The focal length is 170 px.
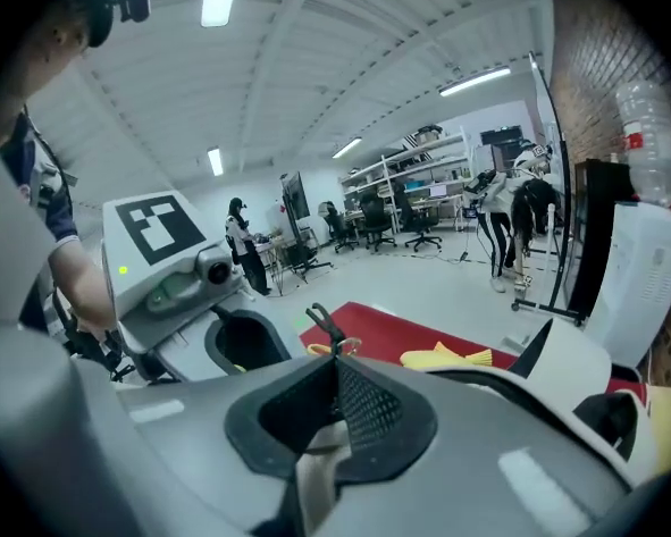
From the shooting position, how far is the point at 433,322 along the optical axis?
117.9 cm

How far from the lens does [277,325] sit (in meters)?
0.134

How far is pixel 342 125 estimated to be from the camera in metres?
3.294

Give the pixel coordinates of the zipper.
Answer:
[320,322]

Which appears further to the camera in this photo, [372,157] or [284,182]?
[372,157]

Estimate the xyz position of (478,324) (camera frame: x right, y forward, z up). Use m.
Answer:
(1.029, 0.984, -0.398)

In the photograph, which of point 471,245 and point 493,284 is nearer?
point 493,284

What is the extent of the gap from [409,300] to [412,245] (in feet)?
5.816

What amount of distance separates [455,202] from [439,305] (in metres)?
2.477

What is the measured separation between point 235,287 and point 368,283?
209.5 cm

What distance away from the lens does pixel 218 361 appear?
0.084 metres

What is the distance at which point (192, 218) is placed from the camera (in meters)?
0.112

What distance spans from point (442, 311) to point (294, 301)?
175.3 cm

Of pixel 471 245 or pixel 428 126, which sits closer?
pixel 471 245

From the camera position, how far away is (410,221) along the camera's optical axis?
2.749m

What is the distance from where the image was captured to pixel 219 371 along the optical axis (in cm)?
8.0

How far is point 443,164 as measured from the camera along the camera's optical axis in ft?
9.210

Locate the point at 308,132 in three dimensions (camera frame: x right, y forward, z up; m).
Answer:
(-0.631, 3.319, 3.124)
